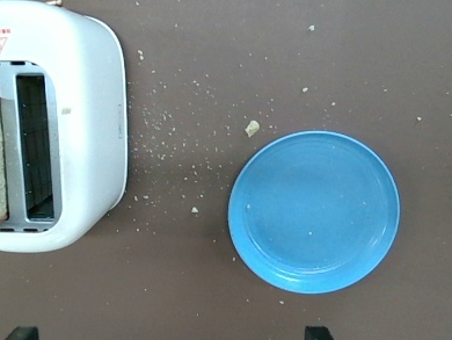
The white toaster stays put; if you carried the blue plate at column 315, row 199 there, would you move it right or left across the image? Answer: left
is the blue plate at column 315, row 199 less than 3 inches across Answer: no
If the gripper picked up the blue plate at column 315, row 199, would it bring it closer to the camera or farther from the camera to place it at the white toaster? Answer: closer
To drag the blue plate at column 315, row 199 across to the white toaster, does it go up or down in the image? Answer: up
